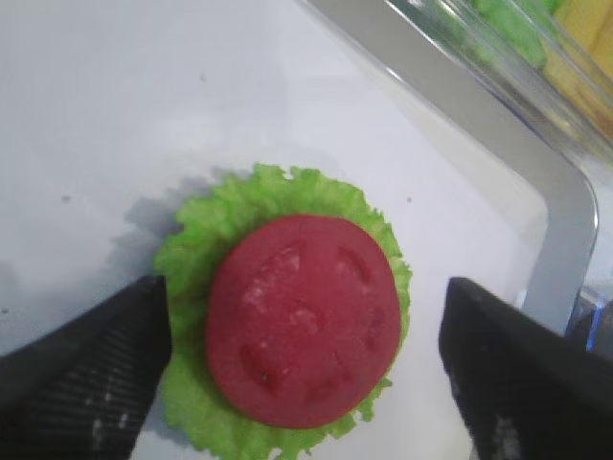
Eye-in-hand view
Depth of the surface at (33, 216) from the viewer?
6.3 inches
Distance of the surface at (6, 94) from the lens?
6.2 inches
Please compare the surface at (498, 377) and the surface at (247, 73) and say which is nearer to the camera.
The surface at (498, 377)
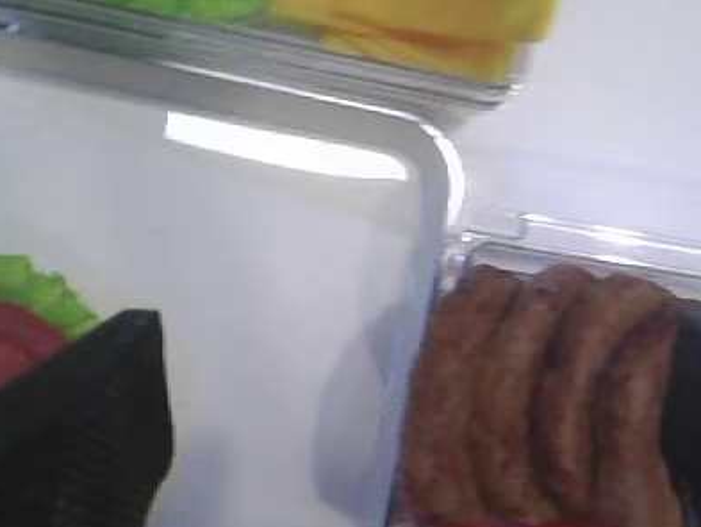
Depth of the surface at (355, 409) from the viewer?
13.5 inches
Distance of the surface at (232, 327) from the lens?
13.6 inches
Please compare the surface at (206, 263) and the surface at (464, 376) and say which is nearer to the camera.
The surface at (464, 376)
